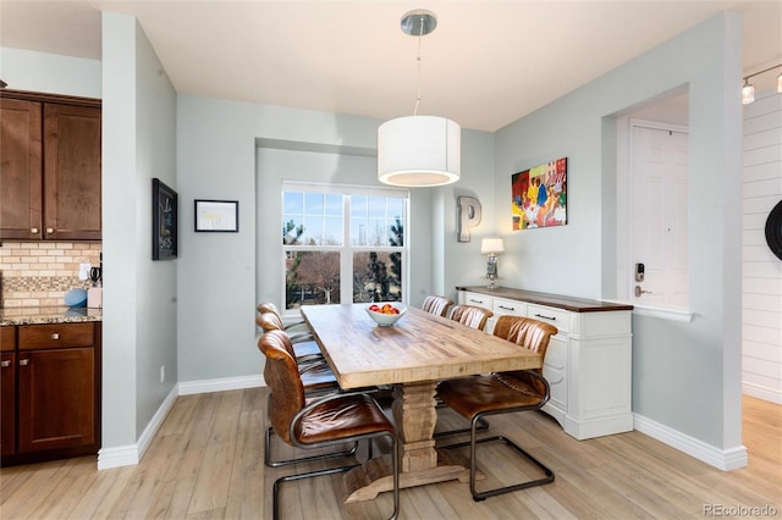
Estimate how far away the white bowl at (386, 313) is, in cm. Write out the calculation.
Edge pixels: (365, 310), (407, 310)
Physical span ≈ 28.4 cm
Span in pixels = 407 − 365 = 42 px
Focal length ≈ 380 px
Depth = focal length × physical span / span in pixels = 380 × 28.4 / 42 = 257.0 cm
